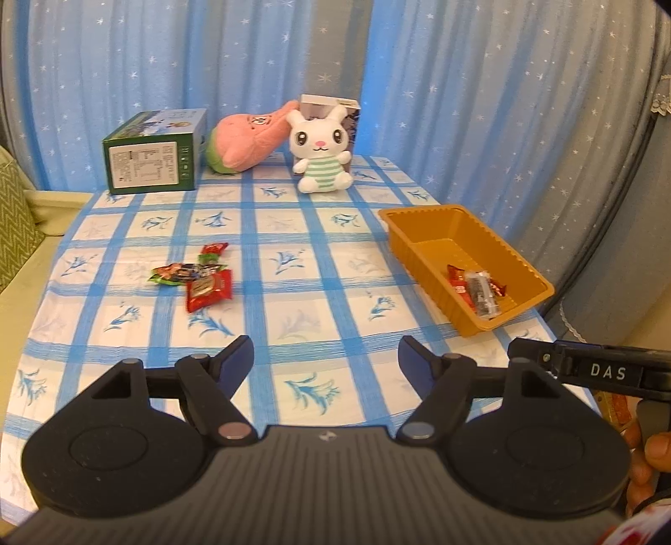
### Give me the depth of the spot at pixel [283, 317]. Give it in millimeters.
The spot at pixel [283, 317] sits about 399 millimeters away.

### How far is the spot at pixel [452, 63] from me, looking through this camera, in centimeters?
Its depth is about 72.8 centimeters.

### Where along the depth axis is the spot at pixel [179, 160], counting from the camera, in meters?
0.559 meters.

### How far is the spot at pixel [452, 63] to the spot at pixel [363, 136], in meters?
Looks like 0.369 meters.

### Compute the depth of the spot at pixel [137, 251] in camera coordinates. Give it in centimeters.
Somewhere near 44.2 centimeters.

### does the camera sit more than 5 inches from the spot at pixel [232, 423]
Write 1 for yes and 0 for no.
0

